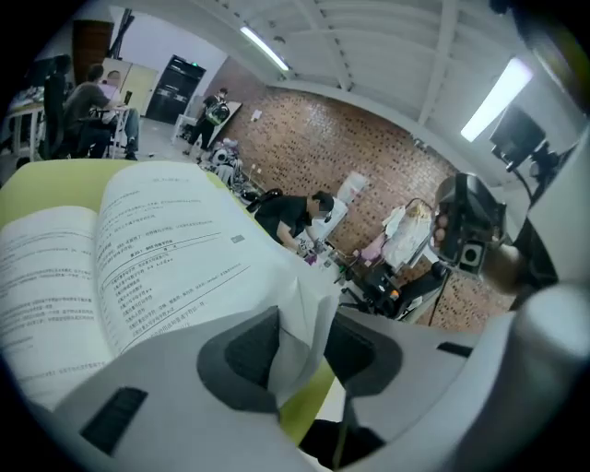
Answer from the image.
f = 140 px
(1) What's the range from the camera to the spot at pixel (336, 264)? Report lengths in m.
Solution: 2.38 meters
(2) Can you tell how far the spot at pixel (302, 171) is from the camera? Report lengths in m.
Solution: 2.51 meters
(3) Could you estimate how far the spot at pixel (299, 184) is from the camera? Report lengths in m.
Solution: 2.58 meters
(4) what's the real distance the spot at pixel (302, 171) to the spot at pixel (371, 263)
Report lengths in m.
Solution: 2.07 meters
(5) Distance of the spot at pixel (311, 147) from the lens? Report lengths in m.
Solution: 2.35 meters
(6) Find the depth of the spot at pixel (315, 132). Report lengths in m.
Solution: 2.26 meters
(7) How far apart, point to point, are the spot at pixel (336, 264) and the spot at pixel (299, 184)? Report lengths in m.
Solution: 1.63 meters
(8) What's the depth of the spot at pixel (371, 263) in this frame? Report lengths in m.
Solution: 2.12 meters
